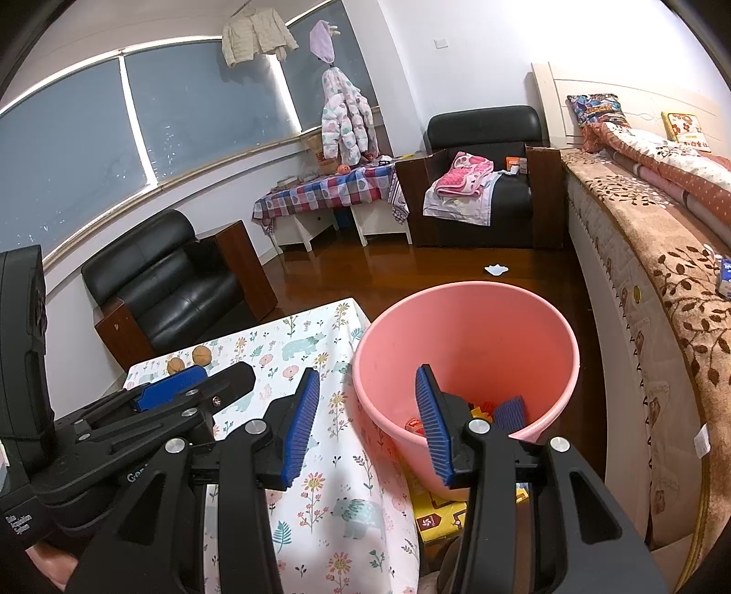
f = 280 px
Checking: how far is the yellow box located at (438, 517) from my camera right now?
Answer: About 29.4 centimeters.
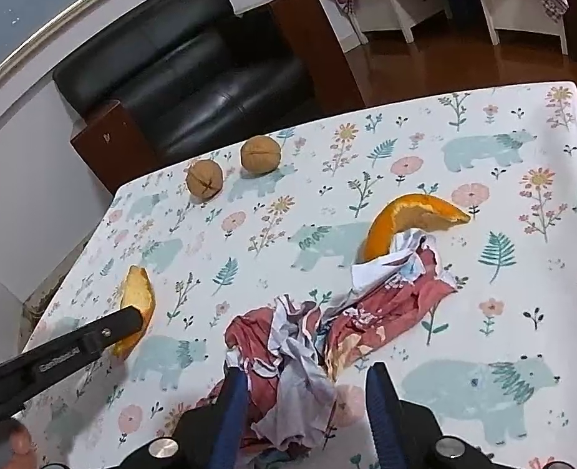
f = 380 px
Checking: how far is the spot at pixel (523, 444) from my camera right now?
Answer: About 10.6 centimeters.
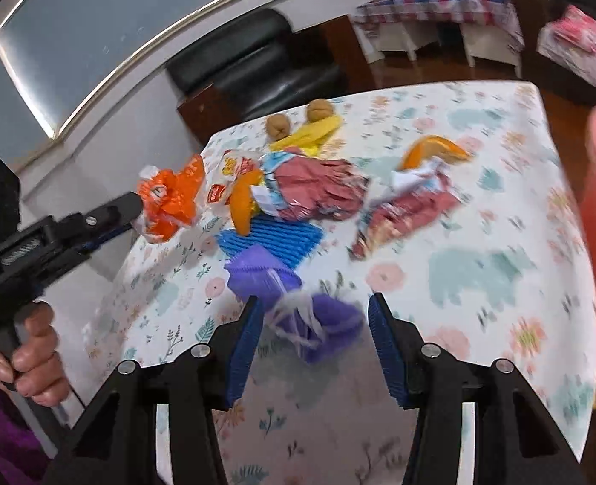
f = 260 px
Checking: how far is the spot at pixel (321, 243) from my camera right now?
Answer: About 19.1 centimeters.
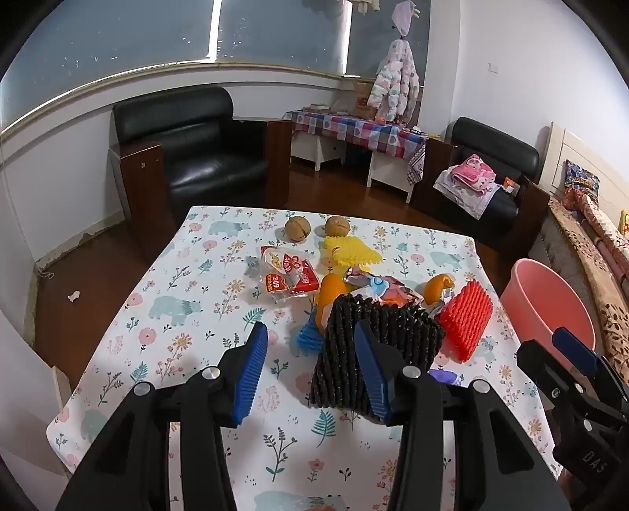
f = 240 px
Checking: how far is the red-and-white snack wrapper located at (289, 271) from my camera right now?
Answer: About 26.4 centimeters.
